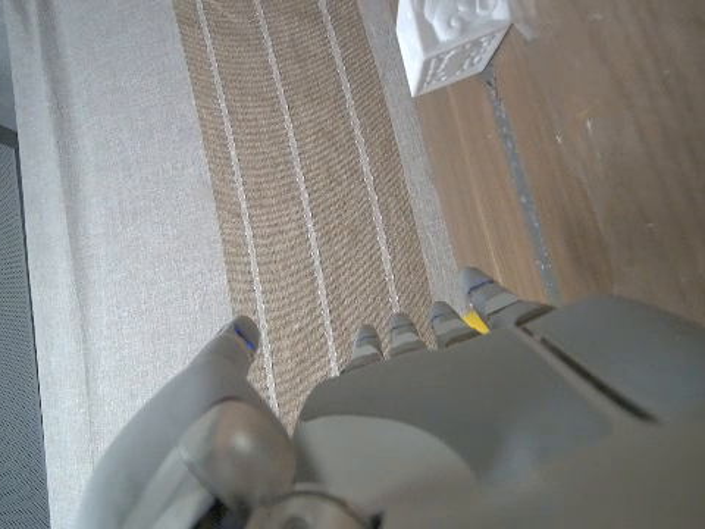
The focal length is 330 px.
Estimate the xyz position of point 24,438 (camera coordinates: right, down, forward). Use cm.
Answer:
(-102.9, 50.2, 86.2)

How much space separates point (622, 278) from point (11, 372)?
4.759 feet

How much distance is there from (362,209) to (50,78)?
71.5 cm

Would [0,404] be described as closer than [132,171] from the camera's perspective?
No

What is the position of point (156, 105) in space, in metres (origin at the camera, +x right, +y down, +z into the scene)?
(-0.374, -0.279, 0.582)

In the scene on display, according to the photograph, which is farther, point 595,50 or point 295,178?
point 295,178

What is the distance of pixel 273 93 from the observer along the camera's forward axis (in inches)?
22.00

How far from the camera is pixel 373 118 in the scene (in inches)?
21.15

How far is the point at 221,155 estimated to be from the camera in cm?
55.6

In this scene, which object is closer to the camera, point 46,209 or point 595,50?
point 595,50

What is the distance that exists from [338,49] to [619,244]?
1.728 feet

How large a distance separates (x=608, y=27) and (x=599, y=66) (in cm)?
1.3

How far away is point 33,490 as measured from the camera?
84.1 cm

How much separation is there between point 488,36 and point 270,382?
0.467 m

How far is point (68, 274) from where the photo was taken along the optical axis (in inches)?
22.16

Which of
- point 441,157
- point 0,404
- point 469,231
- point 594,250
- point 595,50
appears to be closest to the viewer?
point 595,50

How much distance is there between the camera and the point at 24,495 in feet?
2.682

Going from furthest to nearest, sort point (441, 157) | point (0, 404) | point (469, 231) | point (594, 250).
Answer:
point (0, 404), point (441, 157), point (469, 231), point (594, 250)

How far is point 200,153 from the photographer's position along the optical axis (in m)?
0.561

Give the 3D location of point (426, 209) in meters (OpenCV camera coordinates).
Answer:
(0.107, -0.075, 0.515)

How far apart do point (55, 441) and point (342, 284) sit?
23.97 inches

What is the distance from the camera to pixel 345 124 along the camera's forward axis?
0.540m

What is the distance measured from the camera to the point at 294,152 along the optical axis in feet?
1.782
